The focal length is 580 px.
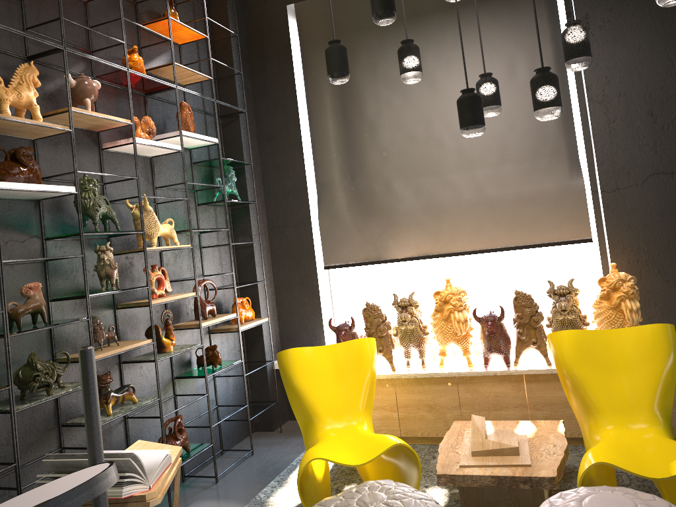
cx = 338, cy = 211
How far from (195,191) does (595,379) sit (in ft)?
10.2

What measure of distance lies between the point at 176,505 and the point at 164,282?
4.81ft

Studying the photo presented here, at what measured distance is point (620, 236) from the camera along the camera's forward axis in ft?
13.5

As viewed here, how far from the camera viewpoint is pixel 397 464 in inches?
132

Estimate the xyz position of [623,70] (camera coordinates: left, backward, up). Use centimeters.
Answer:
(-201, -411, 99)

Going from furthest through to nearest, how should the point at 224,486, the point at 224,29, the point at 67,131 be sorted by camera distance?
1. the point at 224,29
2. the point at 224,486
3. the point at 67,131

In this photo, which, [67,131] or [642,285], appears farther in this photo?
[642,285]

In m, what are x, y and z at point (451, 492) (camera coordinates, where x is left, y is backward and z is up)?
(-0.66, -3.38, -1.63)

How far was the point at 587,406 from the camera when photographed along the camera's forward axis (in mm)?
3111

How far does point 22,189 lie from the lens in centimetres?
279

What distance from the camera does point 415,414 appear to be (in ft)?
13.8

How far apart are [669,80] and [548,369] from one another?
214 centimetres

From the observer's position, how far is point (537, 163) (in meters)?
4.51

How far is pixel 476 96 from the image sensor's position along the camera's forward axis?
2820 millimetres

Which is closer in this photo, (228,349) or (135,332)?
(135,332)

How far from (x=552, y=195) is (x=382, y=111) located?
153 centimetres

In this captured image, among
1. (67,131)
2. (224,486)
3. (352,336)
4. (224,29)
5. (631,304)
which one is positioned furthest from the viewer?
(224,29)

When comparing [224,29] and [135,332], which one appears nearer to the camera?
[135,332]

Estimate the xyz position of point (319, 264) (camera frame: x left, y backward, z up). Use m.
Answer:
(0.16, -5.21, -0.47)

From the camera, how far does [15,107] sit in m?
2.99

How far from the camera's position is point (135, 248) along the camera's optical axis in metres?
3.89

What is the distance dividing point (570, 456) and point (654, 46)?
2808mm

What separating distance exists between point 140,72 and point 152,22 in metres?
0.54
